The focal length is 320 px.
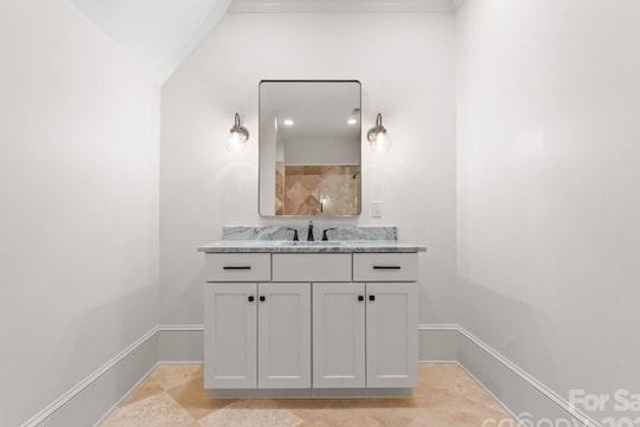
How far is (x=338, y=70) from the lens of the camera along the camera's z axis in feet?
7.72

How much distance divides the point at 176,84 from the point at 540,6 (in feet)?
7.39

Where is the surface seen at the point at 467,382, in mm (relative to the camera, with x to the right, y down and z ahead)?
(939, 1079, 2081)

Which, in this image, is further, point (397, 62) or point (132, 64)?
point (397, 62)

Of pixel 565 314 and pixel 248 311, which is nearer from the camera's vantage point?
pixel 565 314

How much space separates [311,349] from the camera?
5.95 ft

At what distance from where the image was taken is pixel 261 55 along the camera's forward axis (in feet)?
7.67

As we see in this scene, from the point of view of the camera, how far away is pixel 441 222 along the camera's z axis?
238 cm

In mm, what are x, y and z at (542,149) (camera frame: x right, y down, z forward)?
(1056, -305, 1528)

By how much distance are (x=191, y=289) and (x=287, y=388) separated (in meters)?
1.00

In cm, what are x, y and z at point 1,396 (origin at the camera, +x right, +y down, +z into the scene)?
(-115, 66, 114)

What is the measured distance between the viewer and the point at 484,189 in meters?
2.05

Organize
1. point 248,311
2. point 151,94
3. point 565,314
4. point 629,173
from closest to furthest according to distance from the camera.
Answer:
point 629,173 → point 565,314 → point 248,311 → point 151,94

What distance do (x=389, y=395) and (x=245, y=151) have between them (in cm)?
186

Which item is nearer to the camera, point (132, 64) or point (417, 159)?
point (132, 64)

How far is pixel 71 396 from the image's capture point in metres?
1.45

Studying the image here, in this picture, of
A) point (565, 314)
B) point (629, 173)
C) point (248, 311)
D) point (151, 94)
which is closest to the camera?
point (629, 173)

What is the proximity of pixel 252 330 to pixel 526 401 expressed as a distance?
57.1 inches

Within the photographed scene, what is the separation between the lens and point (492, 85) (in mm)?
1928

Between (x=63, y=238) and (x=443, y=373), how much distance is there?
2.37m

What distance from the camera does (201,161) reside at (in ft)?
7.61

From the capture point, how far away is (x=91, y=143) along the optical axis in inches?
62.9

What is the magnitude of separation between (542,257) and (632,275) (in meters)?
0.42
